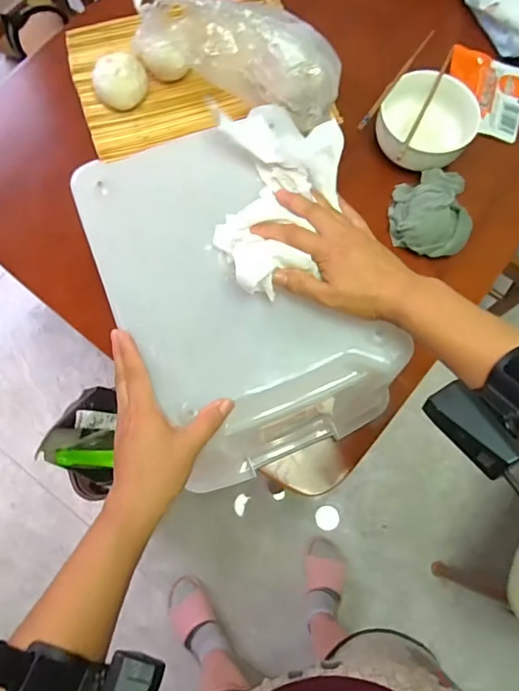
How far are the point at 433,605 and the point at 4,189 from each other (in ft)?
4.409

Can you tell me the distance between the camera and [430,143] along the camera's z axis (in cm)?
76.2

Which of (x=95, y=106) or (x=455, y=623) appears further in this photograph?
(x=455, y=623)

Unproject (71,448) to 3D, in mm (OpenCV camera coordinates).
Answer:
(-375, 205, 963)

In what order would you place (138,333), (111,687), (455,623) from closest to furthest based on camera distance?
1. (111,687)
2. (138,333)
3. (455,623)

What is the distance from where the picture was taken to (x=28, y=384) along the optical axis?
1377 mm

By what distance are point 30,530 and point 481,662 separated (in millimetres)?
1191

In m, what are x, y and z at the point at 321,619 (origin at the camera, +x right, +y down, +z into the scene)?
(0.145, 0.638, 1.128)

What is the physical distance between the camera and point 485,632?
1216 mm

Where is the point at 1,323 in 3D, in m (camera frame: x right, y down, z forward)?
(-0.749, -0.065, 1.403)

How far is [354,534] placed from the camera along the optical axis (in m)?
1.293

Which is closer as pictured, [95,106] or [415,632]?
[95,106]

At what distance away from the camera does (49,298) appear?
70.7 cm

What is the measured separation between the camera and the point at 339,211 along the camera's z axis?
485mm

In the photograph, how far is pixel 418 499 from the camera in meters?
1.299

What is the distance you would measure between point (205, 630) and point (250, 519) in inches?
11.05

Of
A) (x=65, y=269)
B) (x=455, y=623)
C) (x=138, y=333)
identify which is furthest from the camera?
(x=455, y=623)

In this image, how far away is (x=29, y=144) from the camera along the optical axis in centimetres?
74.5

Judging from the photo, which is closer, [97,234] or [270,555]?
[97,234]

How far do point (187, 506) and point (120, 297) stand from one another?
959 millimetres

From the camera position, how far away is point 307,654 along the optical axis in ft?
3.504

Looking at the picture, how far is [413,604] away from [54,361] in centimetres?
118.2

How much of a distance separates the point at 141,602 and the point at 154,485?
1.069 m
